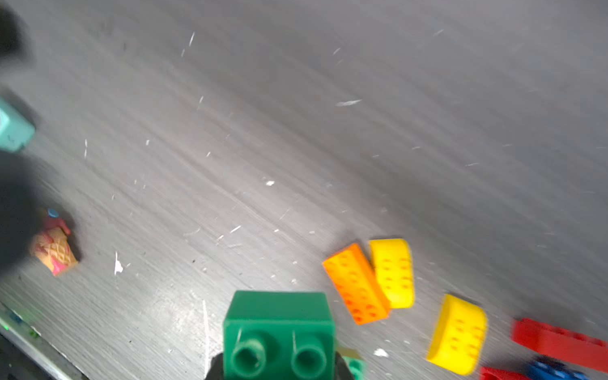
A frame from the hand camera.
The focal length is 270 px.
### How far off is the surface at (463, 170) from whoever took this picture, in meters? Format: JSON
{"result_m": 0.299}

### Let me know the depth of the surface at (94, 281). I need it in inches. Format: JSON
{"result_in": 10.3}

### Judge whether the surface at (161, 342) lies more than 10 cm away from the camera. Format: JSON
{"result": true}

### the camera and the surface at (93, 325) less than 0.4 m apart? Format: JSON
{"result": true}

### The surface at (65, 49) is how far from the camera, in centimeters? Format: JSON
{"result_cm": 30.0}

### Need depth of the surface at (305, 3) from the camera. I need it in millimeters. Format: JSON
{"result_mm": 323}

